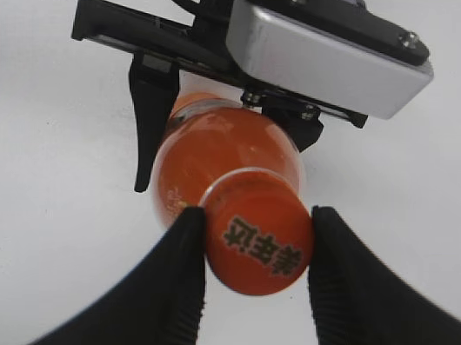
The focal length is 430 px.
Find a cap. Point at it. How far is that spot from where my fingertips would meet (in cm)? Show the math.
Where the fingertips would meet: at (259, 241), depth ≈ 12.1 cm
Cap: at (258, 230), depth ≈ 10.4 cm
Ahead = object depth - fingertip depth = 10.4 - 12.1 = -1.7 cm
Right of the fingertips ≈ 0.0 cm
Down from the fingertips ≈ -0.6 cm
Straight-line distance = √(ahead² + right² + down²) = √((-1.7)² + 0.0² + (-0.6)²) = 1.8 cm
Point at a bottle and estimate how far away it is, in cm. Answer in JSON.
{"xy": [225, 161], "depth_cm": 13.9}
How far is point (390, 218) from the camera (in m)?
0.394
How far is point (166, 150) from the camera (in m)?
0.155
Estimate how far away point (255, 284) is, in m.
0.107
